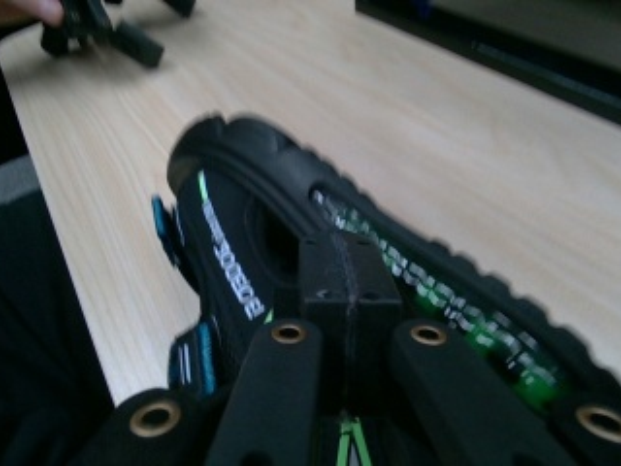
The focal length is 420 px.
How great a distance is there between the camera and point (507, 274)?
19.1cm

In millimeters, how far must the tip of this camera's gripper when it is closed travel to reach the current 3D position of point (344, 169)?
144

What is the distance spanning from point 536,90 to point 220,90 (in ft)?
0.720

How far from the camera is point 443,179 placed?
0.232 metres

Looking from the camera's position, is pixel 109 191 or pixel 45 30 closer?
pixel 109 191

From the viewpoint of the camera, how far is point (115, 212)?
0.844ft

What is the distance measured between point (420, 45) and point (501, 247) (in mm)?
189

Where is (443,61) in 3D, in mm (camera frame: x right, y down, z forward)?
(93, -121, 301)

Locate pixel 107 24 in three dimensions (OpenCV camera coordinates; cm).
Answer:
(-16.2, -16.7, 32.8)

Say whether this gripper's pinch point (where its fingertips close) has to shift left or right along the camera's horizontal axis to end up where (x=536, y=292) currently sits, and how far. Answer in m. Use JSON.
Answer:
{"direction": "right", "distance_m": 0.093}

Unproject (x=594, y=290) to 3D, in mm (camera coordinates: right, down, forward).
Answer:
(119, 24, 181)

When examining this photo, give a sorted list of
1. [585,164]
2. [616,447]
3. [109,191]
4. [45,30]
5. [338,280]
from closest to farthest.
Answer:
[616,447], [338,280], [585,164], [109,191], [45,30]

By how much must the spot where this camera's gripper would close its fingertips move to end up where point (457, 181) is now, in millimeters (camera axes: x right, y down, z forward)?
(74, -34, 117)

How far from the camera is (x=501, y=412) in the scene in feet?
0.176

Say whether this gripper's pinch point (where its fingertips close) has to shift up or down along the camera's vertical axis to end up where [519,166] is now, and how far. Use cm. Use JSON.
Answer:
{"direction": "up", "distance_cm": 4.2}

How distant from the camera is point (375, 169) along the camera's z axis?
24.5cm

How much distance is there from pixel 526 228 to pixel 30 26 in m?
0.572

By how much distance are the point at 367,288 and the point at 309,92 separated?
0.822 ft

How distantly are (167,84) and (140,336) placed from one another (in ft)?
0.749

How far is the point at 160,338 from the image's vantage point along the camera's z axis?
198 mm

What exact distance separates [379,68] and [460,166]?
0.114m

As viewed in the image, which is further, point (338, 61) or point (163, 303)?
point (338, 61)

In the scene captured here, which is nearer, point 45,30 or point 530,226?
point 530,226

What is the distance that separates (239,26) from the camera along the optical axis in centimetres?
38.9

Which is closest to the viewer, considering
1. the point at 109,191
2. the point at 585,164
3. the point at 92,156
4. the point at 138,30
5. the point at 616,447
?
the point at 616,447

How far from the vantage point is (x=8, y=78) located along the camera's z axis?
1.330ft

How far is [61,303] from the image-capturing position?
31.1 centimetres
